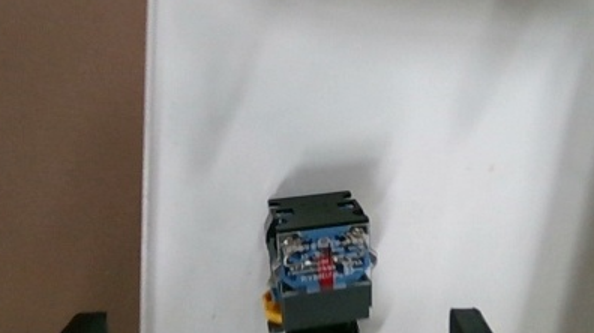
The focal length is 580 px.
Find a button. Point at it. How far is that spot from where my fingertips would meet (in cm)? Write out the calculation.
Where the fingertips would meet: pixel (279, 320), depth: about 16.4 cm
Button: pixel (323, 308), depth: about 19.0 cm
Ahead = object depth - fingertip depth = 19.0 - 16.4 = 2.6 cm
Right of the fingertips: about 1.3 cm
Down from the fingertips: about 0.6 cm
Distance = sqrt(ahead^2 + right^2 + down^2) = sqrt(2.6^2 + 1.3^2 + 0.6^2) = 3.0 cm
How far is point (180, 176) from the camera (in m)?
0.204
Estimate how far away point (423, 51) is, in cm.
21.7
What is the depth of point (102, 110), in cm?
27.6
